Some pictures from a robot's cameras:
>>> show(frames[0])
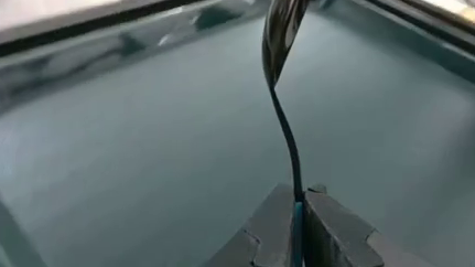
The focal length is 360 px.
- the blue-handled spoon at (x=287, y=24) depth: 104 millimeters.
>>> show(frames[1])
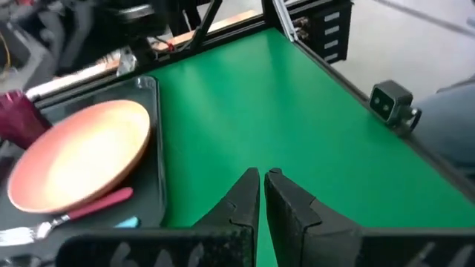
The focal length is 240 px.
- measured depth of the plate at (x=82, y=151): 479 millimeters.
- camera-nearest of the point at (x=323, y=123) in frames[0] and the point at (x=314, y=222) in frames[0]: The point at (x=314, y=222) in frames[0].
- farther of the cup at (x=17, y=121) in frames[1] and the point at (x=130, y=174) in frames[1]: The cup at (x=17, y=121) in frames[1].
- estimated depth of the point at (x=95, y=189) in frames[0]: 231 millimeters.
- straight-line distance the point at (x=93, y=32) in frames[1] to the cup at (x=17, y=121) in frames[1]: 371 millimeters.
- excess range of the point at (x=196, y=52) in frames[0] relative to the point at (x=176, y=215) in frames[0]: 132 millimeters.
